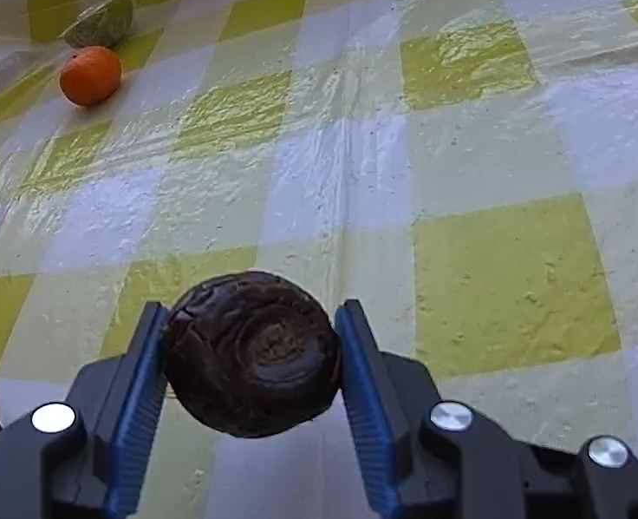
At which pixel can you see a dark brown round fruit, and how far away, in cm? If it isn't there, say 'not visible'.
column 254, row 358, 10.9 cm
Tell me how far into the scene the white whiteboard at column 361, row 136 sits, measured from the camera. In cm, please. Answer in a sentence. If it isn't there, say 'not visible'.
not visible
